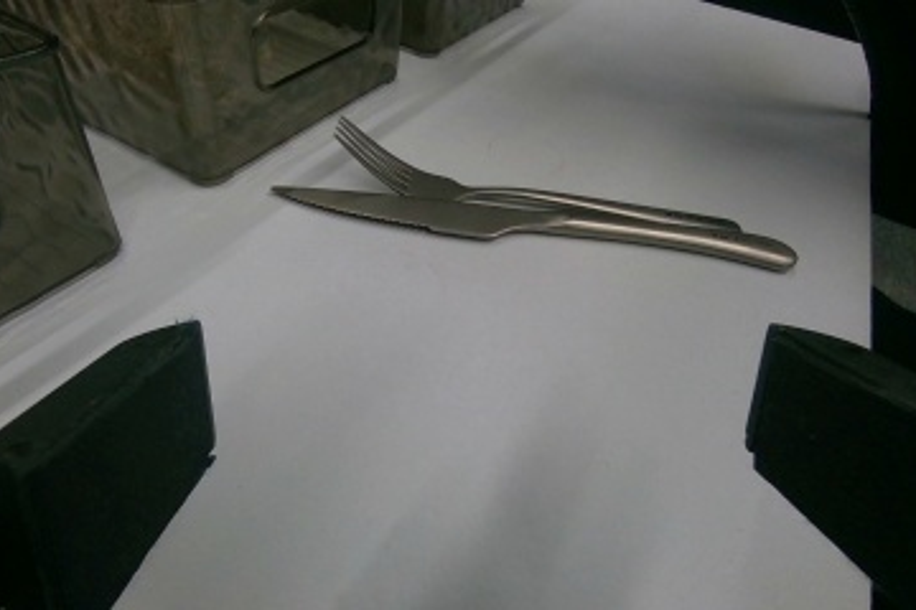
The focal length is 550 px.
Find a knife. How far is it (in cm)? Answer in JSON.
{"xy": [479, 222], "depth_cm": 23.6}
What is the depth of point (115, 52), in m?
0.21
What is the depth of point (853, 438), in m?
0.07
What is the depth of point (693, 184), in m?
0.28
